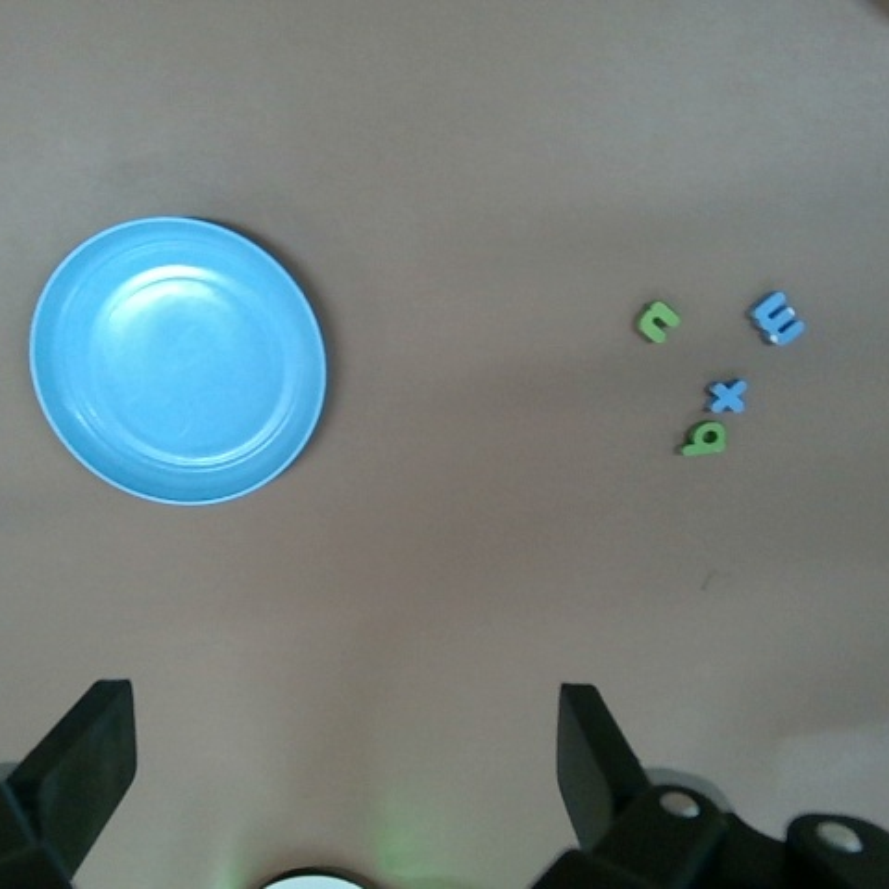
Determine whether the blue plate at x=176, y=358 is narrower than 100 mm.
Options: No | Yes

No

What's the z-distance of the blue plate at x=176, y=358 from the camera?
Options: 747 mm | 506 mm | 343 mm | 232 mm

506 mm

